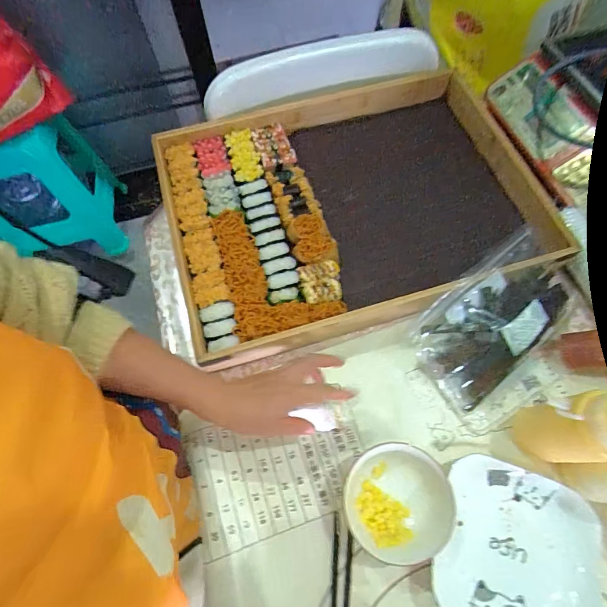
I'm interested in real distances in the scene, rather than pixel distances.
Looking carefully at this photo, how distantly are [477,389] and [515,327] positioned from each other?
3.75 inches

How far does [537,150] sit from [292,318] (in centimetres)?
50.4

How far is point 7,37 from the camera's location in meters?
0.892

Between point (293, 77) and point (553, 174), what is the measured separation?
465 mm

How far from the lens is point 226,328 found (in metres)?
0.515

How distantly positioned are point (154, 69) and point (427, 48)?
1000 millimetres

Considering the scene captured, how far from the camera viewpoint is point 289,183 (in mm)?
616

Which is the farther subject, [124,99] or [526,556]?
[124,99]

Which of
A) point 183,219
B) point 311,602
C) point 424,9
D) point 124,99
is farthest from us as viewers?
point 124,99

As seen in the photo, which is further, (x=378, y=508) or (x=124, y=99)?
(x=124, y=99)

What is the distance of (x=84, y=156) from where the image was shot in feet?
4.647

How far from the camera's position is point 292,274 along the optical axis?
546mm

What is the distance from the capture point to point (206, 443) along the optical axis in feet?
1.582

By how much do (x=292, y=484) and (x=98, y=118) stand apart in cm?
156.1

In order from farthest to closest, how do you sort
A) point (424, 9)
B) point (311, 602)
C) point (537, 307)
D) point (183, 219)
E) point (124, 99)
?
point (124, 99) > point (424, 9) > point (183, 219) > point (537, 307) > point (311, 602)

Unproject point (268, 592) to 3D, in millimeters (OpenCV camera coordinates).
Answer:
(-39, 323, 422)

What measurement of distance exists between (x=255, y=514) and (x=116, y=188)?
153.5 cm

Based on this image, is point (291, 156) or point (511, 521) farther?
point (291, 156)

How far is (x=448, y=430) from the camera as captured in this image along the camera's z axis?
49.4 cm

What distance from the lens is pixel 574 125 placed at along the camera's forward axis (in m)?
0.602

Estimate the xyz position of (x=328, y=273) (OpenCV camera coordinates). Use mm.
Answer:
(36, -43, 544)

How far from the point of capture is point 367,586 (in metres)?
0.430

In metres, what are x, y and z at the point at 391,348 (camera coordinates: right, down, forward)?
(0.126, 0.064, 0.536)
